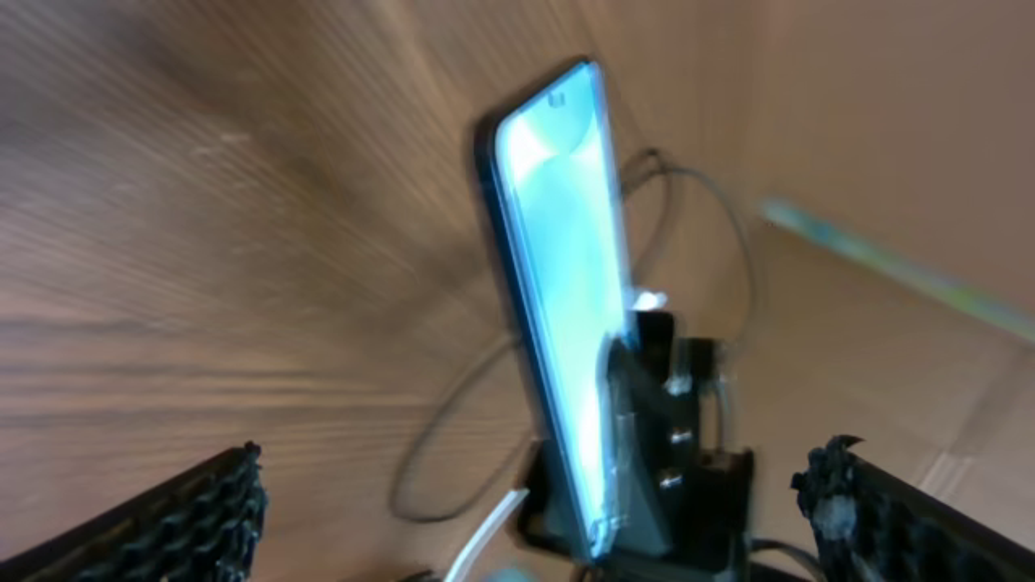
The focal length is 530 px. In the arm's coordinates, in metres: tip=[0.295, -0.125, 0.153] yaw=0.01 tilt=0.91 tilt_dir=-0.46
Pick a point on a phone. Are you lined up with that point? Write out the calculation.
Phone: at (544, 156)
Going straight down, the gripper lands at: (134, 142)
Gap right in the picture ≈ 0.058 m
Gap up in the picture ≈ 0.020 m, ignoring height (the point only appears below the landing spot because of the viewpoint)
Picture right, in the arm's axes = (cos(yaw), sin(yaw)) = (cos(0.01), sin(0.01)) = (1.000, 0.010)
Picture up, in the arm's axes = (-sin(yaw), cos(yaw)) = (-0.010, 1.000)
Move = gap right × picture right + gap up × picture up = 0.058 × (1.000, 0.010) + 0.020 × (-0.010, 1.000) = (0.058, 0.021) m
New position = tip + move = (0.295, -0.125) + (0.058, 0.021) = (0.353, -0.104) m
Length of the move = √(0.058² + 0.021²) = 0.062 m
Lined up (within 0.02 m)? 0.062 ≥ 0.02, so no
